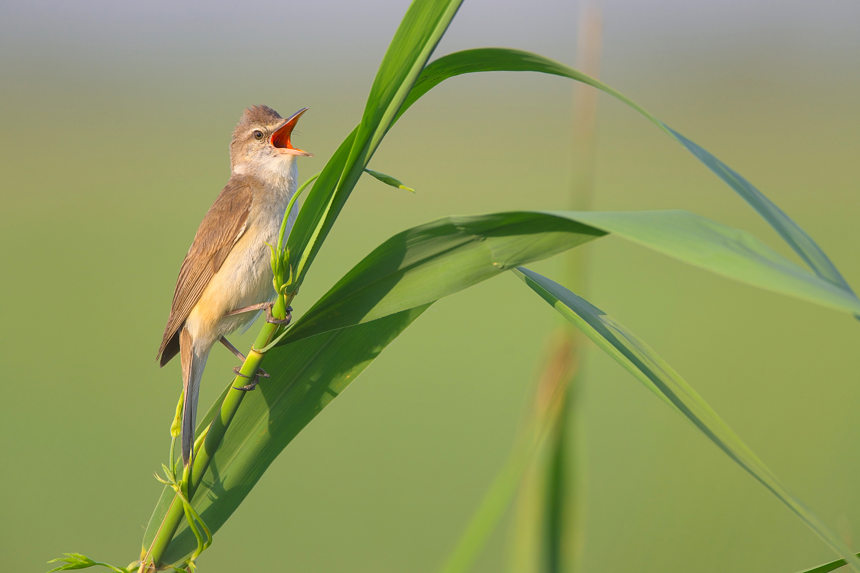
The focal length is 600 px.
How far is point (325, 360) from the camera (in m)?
0.332
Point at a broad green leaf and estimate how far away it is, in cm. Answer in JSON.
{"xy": [698, 152], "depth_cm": 26.4}
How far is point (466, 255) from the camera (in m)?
0.270
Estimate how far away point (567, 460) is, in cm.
25.3
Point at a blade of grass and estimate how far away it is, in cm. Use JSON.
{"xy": [275, 418], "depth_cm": 33.0}
